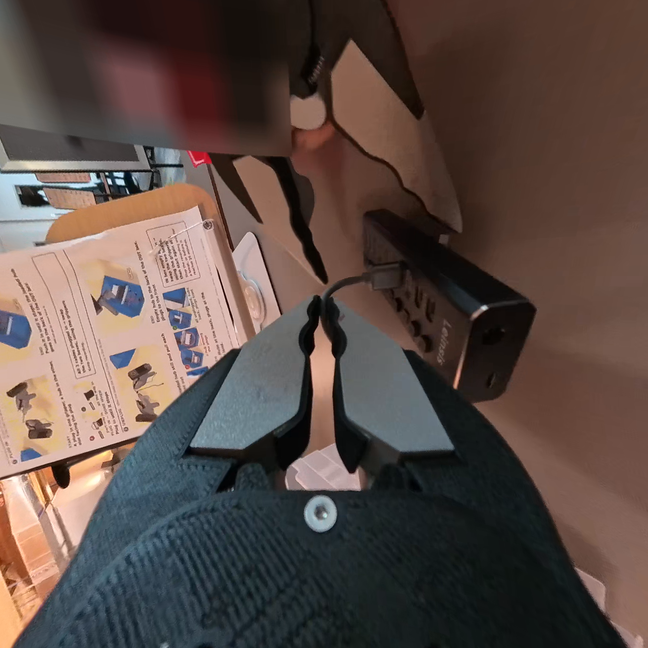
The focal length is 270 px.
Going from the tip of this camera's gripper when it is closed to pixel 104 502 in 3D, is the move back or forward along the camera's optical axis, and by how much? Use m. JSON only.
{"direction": "back", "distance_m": 0.098}

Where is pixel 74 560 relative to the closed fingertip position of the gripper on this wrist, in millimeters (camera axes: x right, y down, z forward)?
(-43, 56, -105)

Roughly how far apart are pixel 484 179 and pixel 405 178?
8.2 cm

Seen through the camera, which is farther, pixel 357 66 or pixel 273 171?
pixel 273 171

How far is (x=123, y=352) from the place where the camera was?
14.77 inches

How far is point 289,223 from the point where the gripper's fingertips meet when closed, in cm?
5.9

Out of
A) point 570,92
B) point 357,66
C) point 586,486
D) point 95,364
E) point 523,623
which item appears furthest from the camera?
point 95,364

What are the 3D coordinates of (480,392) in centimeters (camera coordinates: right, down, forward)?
(6.6, 2.9, 11.4)

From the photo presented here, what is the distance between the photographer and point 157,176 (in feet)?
13.678

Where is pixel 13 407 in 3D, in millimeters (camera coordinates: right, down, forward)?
(-421, 113, 369)

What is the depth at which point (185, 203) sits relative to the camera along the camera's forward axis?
38.2 cm

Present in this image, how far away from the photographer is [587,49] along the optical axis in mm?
132

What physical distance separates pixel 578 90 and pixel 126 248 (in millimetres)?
466

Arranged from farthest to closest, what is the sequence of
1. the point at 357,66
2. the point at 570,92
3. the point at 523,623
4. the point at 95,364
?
the point at 95,364
the point at 570,92
the point at 357,66
the point at 523,623

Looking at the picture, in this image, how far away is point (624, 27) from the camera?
4.81 inches

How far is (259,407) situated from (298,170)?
331mm

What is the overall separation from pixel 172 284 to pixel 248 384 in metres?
0.360

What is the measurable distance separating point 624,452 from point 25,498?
19.772 ft

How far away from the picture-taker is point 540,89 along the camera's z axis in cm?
14.8

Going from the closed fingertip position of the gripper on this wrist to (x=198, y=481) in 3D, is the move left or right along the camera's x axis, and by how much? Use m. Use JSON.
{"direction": "left", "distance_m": 0.027}

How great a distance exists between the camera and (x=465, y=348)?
10.2 cm

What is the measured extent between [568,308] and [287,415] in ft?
0.602

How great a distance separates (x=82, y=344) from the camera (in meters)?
0.372

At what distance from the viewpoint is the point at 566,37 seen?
0.136 m

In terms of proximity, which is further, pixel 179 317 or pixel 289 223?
pixel 179 317

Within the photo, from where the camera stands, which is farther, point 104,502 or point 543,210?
point 543,210

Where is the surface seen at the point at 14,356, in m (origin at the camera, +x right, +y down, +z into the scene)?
(-0.418, 0.043, 0.367)
